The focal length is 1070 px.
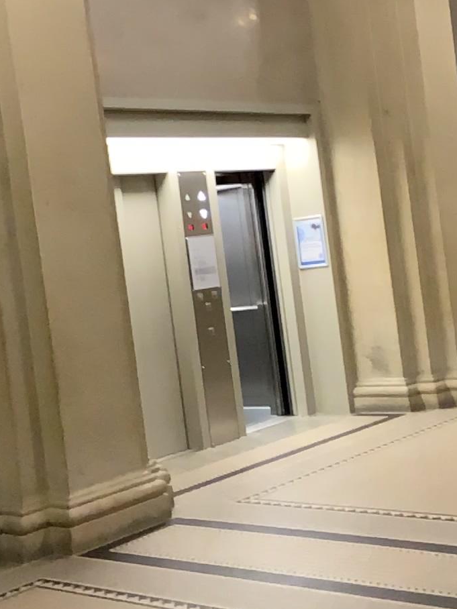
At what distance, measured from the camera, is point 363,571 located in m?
4.68

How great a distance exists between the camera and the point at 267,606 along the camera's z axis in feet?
14.5

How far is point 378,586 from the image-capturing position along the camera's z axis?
4.47 m

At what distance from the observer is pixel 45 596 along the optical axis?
4994 mm

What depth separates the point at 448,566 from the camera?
4.61 metres
